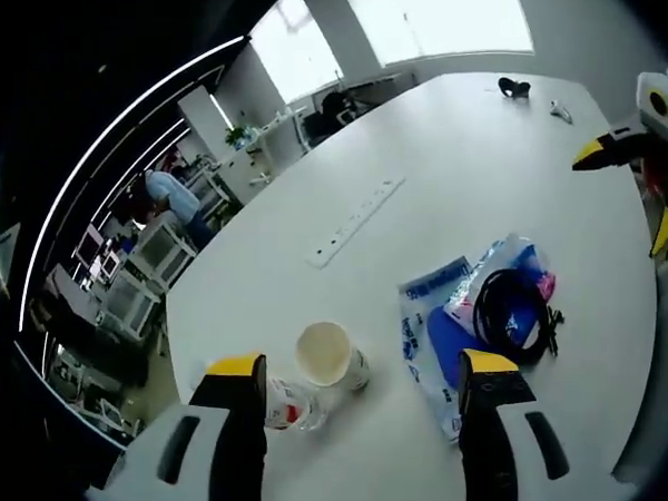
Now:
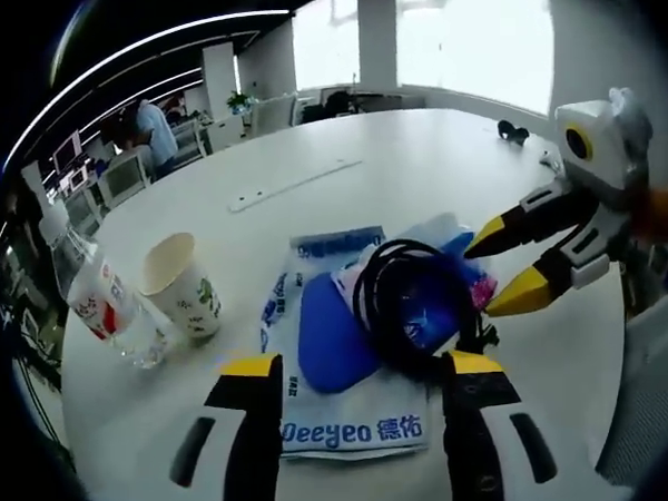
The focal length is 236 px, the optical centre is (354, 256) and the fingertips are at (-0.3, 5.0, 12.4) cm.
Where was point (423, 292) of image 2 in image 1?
[511, 303]
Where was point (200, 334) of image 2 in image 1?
[359, 386]
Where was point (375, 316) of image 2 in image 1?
[489, 331]
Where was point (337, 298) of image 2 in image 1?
[455, 326]
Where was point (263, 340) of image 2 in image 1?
[414, 373]
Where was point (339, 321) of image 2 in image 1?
[462, 342]
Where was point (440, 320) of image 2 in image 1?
[524, 319]
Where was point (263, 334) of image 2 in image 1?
[412, 369]
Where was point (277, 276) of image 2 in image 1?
[400, 320]
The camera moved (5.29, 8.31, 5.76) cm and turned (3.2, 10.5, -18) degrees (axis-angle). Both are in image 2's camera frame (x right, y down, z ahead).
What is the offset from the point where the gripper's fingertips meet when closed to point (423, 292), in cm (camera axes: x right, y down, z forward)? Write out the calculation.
Same point in image 1: (511, 303)
Lens distortion: too large to triangulate
Estimated depth: about 18.6 cm
Right of the camera: about 5.7 cm
Down from the camera: about 2.9 cm
Offset = (right, down, depth) - fingertips = (5.7, 2.9, 18.6) - (-0.3, 5.0, 12.4) = (6.0, -2.1, 6.2) cm
Would the fingertips close on that exact spot? no
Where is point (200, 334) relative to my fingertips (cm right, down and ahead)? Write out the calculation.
Same point in image 1: (359, 386)
Lens distortion: too large to triangulate
Estimated depth: about 17.4 cm
Right of the camera: about -14.1 cm
Down from the camera: about 7.2 cm
Offset = (right, down, depth) - fingertips = (-14.1, 7.2, 17.4) - (-0.3, 5.0, 12.4) = (-13.8, 2.2, 5.0) cm
Would the fingertips close on that exact spot? no
